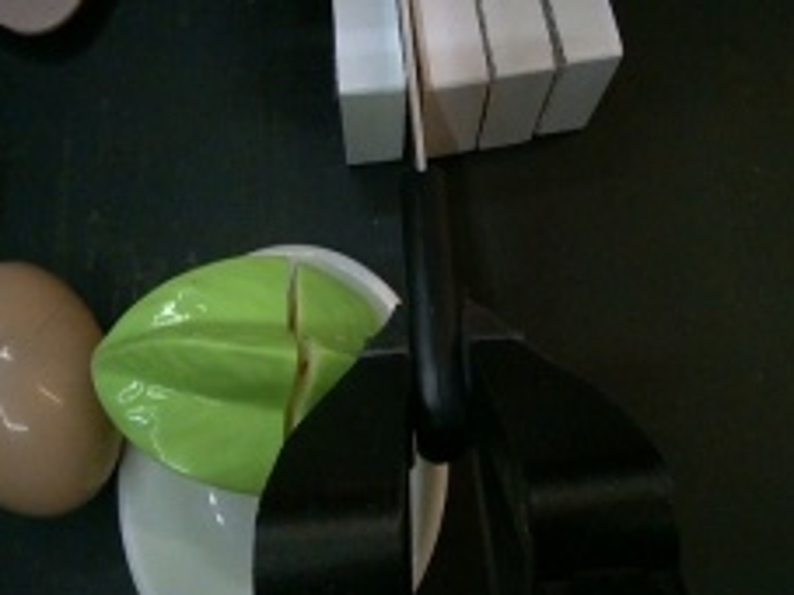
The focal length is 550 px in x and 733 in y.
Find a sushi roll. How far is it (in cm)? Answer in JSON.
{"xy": [536, 50], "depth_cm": 16.6}
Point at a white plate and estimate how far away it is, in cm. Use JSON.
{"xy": [180, 558], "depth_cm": 15.7}
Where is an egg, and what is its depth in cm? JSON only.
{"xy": [26, 383], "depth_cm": 14.0}
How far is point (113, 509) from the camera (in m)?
0.167
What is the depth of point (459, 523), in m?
0.172
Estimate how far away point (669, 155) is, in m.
0.211
